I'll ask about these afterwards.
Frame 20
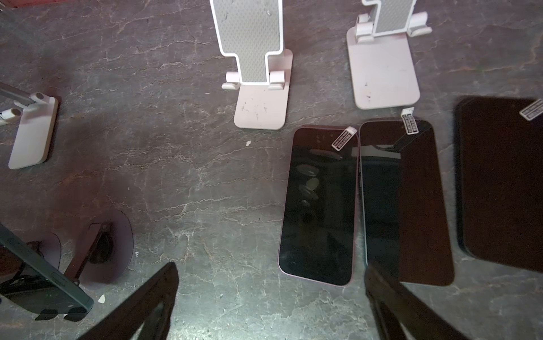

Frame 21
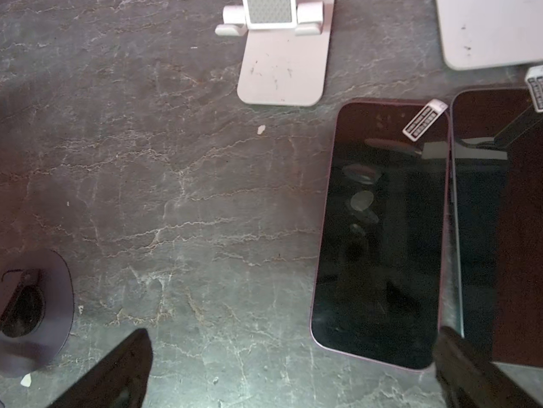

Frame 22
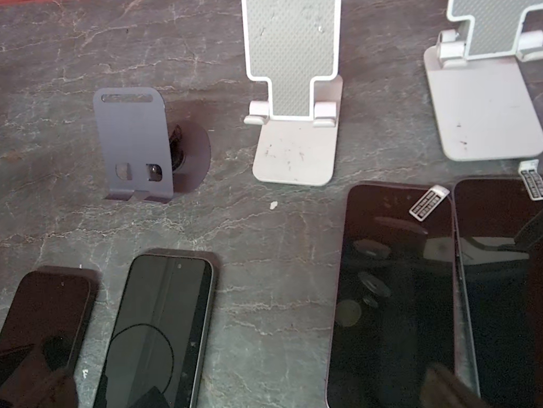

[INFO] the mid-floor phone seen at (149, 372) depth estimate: 23.9 centimeters
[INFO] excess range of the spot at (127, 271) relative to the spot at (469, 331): 5.7 centimeters
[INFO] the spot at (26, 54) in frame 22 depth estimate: 43.7 centimeters
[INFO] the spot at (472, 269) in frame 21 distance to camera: 15.8 centimeters
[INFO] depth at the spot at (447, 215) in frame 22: 25.2 centimeters
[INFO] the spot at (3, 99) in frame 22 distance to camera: 40.5 centimeters
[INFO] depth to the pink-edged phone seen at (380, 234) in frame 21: 17.3 centimeters
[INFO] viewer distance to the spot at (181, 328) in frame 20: 19.8 centimeters
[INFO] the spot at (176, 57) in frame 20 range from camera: 30.2 centimeters
